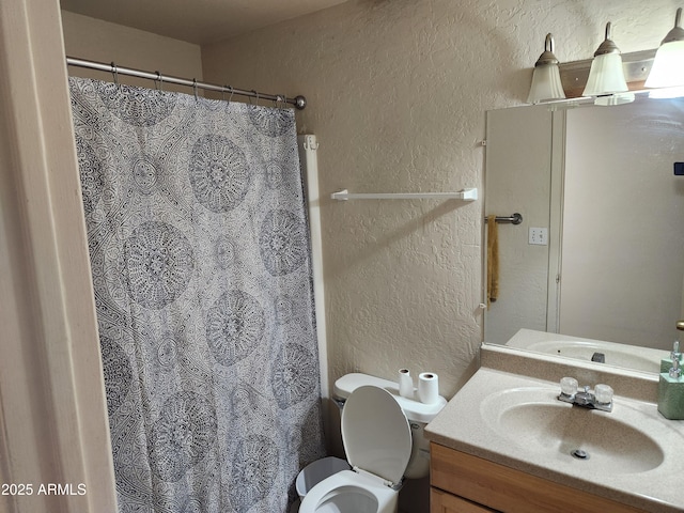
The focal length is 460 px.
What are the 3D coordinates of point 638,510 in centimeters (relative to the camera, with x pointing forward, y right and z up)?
(107, 69, -59)

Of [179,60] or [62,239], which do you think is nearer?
[62,239]

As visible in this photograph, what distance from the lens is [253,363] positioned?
186 cm

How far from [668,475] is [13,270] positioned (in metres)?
1.41

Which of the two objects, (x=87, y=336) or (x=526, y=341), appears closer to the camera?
(x=87, y=336)

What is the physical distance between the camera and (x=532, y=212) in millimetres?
1640

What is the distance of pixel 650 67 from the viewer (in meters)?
1.36

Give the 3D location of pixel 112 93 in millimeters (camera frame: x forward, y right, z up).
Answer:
(1393, -696, 495)

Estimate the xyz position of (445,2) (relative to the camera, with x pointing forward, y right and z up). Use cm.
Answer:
(165, 37, 91)

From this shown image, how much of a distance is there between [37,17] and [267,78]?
195 centimetres

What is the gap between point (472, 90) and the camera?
1.65 m

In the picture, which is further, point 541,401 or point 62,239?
point 541,401

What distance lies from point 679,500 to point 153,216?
162 centimetres

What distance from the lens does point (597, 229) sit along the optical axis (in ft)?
5.01

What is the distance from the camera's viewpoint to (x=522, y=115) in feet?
5.21

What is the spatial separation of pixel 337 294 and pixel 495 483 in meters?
1.10

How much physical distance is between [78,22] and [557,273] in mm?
2118

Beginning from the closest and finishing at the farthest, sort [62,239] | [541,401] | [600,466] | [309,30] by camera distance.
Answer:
[62,239]
[600,466]
[541,401]
[309,30]

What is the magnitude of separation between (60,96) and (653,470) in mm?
1438

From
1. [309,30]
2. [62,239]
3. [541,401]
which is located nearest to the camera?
[62,239]

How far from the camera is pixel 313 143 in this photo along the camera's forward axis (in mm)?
2064

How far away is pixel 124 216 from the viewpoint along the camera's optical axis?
4.70 ft

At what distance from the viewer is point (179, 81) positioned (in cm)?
162
